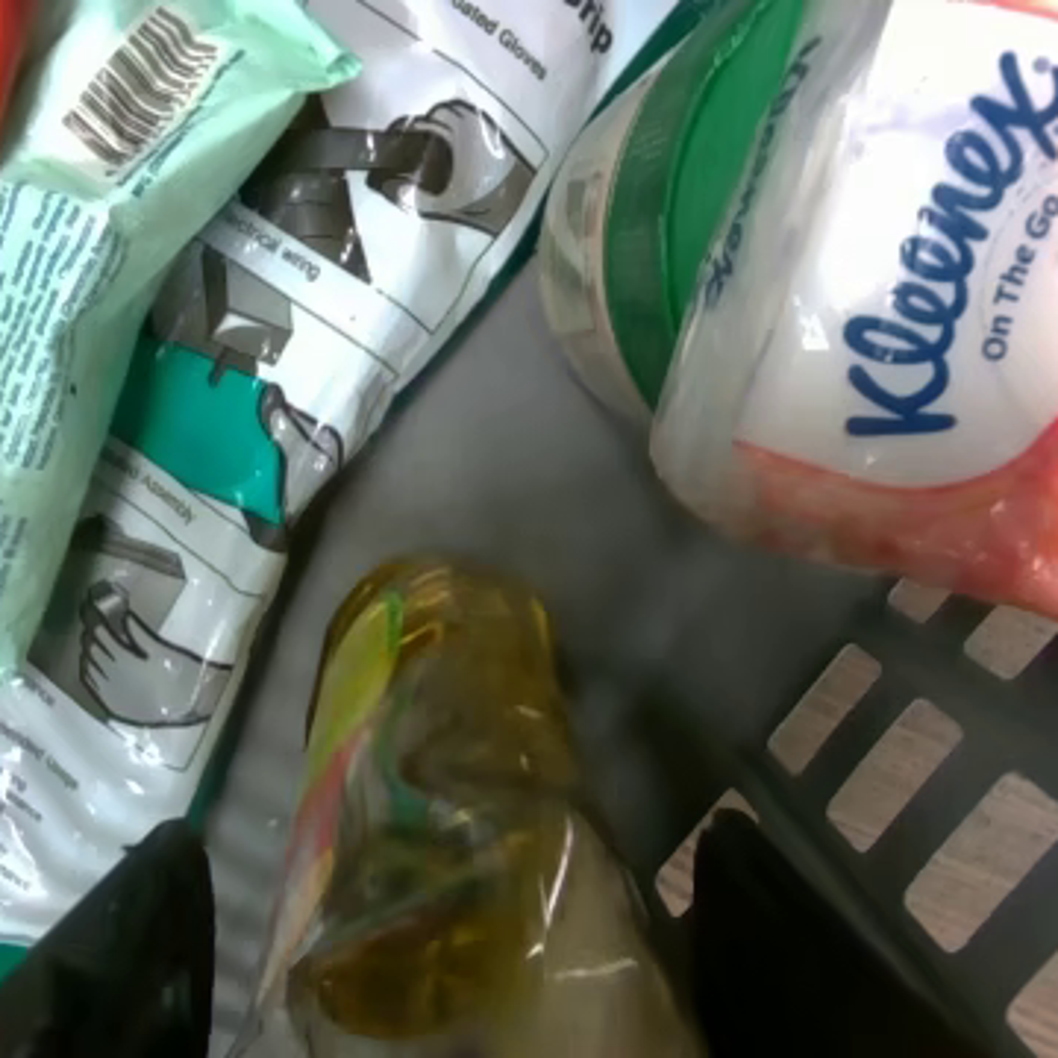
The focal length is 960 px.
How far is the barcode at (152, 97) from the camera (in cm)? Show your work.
True size ≈ 1.2 cm
Edge pixels: (110, 62), (175, 117)
Size in the image = √((175 − 110)² + (117 − 62)²) = 85 px
Depth = focal length × true size / size in the image = 960 × 1.2 / 85 = 13.6 cm
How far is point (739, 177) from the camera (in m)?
0.089
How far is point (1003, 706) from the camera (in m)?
0.144
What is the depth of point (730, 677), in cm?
19.3
